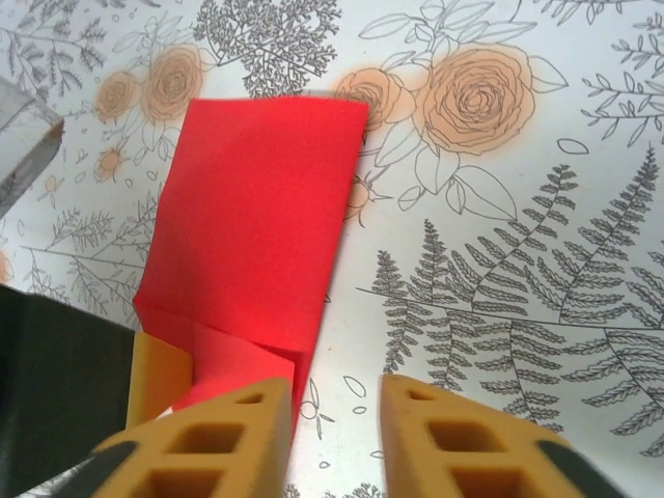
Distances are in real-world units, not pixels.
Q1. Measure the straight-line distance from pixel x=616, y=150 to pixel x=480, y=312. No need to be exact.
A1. 6 cm.

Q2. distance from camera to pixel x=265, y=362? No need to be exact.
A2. 16 cm.

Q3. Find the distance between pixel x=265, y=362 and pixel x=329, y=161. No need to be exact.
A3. 8 cm.

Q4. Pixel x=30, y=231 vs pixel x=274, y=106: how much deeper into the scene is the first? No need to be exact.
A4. 6 cm.

